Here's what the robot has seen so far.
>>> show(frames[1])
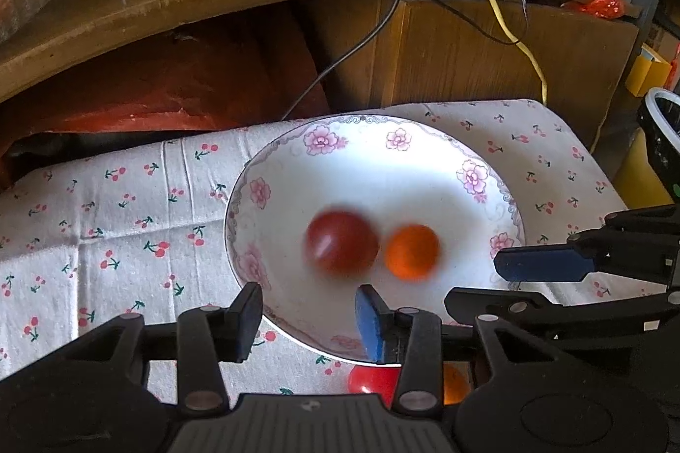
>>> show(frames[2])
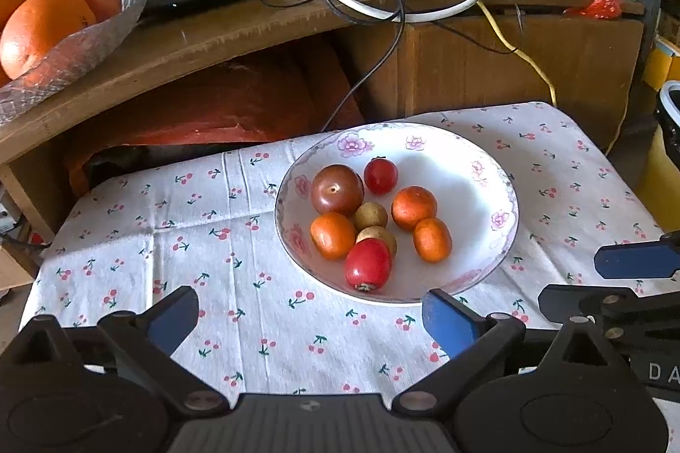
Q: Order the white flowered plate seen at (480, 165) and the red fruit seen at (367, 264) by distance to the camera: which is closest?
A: red fruit
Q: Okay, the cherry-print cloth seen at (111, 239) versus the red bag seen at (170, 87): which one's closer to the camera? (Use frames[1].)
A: cherry-print cloth
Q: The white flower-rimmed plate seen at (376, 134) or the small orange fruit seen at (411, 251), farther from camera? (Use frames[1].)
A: white flower-rimmed plate
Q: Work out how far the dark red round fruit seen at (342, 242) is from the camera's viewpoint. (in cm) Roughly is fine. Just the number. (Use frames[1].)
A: 21
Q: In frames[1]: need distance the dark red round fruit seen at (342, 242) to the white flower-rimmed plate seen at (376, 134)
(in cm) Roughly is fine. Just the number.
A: 10
